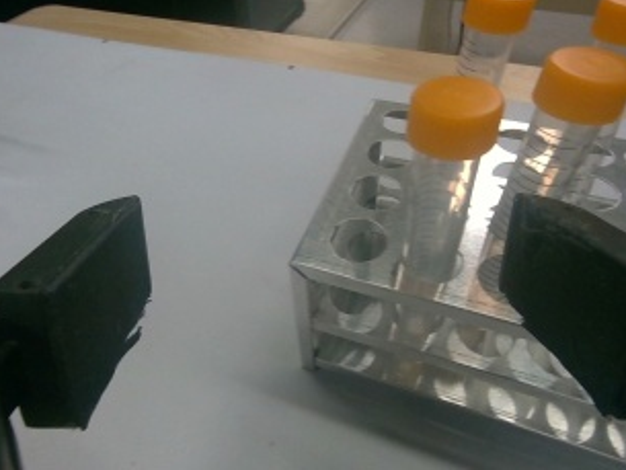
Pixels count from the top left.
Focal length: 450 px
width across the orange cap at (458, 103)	2 cm
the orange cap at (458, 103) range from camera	10 cm
